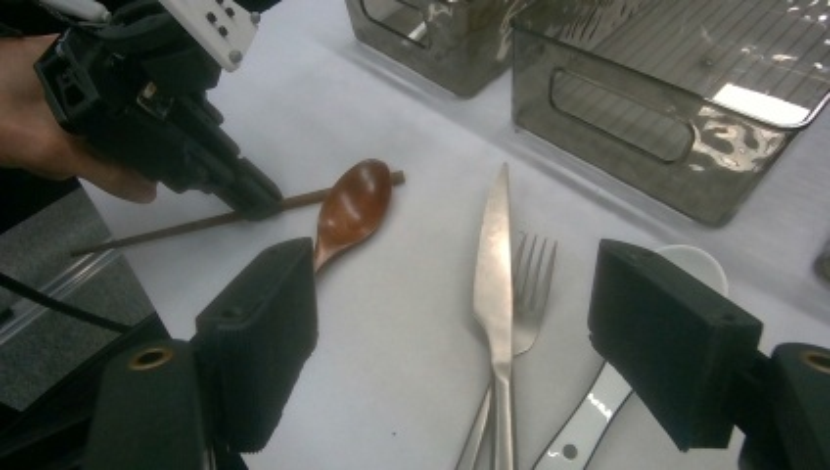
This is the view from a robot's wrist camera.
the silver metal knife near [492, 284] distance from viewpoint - 23 cm
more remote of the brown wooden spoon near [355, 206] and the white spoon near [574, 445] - The brown wooden spoon
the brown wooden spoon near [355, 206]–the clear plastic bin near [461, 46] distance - 13 cm
